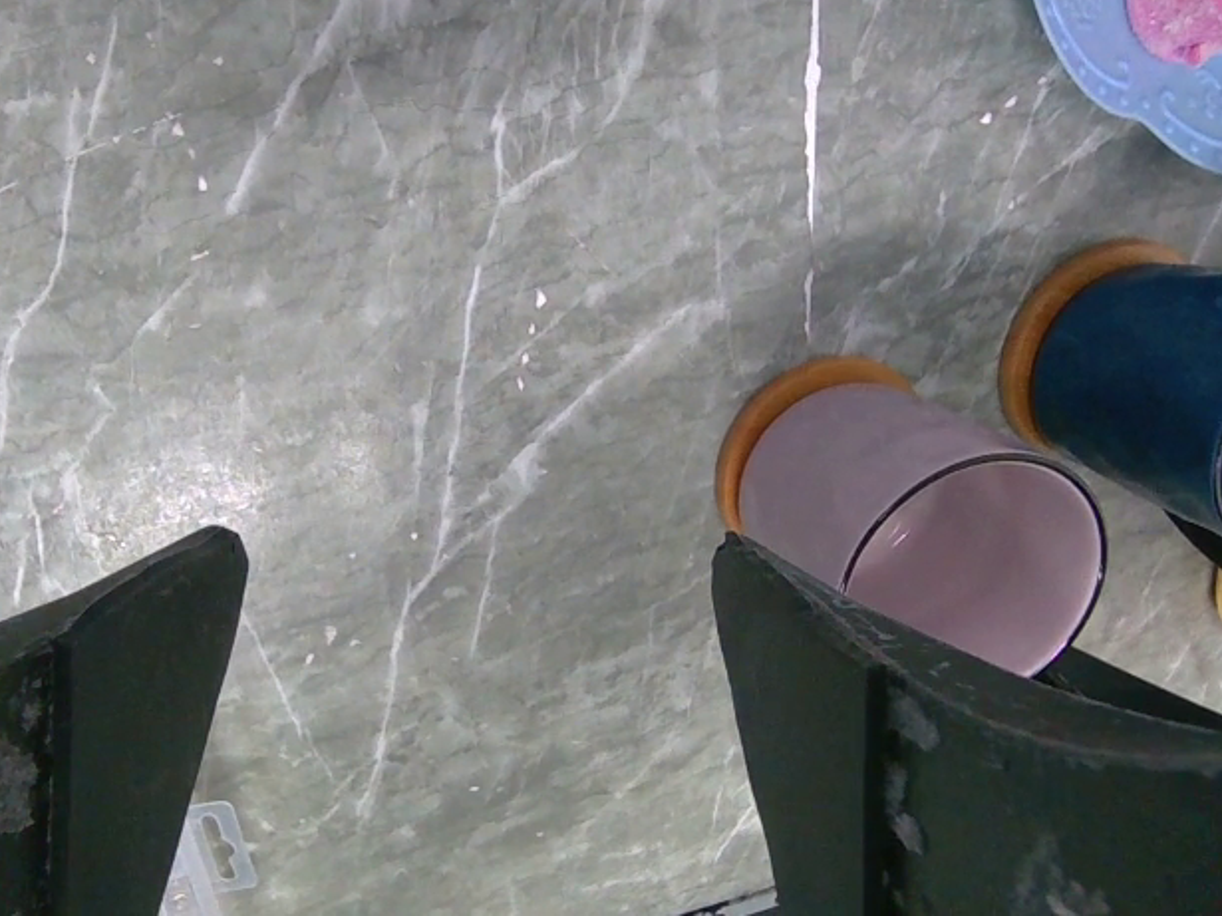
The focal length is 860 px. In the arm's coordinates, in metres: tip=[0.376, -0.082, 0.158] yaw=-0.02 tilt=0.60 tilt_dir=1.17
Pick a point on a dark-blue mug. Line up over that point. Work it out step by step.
Dark-blue mug: at (1175, 360)
Where the gripper would land: (381, 353)
Gap right in the image: about 0.255 m
Gap up in the image: about 0.001 m
Image right, in the arm's axes = (cos(yaw), sin(yaw)) = (cos(-0.02), sin(-0.02)) = (1.000, -0.020)
Image up, in the arm's axes = (-sin(yaw), cos(yaw)) = (0.020, 1.000)
Move = gap right * image right + gap up * image up = 0.255 * (1.000, -0.020) + 0.001 * (0.020, 1.000) = (0.255, -0.004) m
Goal = tip + move = (0.376, -0.082) + (0.255, -0.004) = (0.631, -0.086) m
Distance to move = sqrt(0.255^2 + (-0.004)^2) = 0.255 m
Lined up before moving (within 0.02 m)? 0.255 >= 0.02, so no
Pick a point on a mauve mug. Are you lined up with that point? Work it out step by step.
Mauve mug: at (887, 493)
Where the gripper would land: (381, 353)
Gap right in the image: about 0.140 m
Gap up in the image: about -0.031 m
Image right, in the arm's axes = (cos(yaw), sin(yaw)) = (cos(-0.02), sin(-0.02)) = (1.000, -0.020)
Image up, in the arm's axes = (-sin(yaw), cos(yaw)) = (0.020, 1.000)
Move = gap right * image right + gap up * image up = 0.140 * (1.000, -0.020) + (-0.031) * (0.020, 1.000) = (0.139, -0.034) m
Goal = tip + move = (0.376, -0.082) + (0.139, -0.034) = (0.515, -0.116) m
Distance to move = sqrt(0.139^2 + (-0.034)^2) = 0.143 m
Lined up (within 0.02 m)? 0.143 >= 0.02, so no
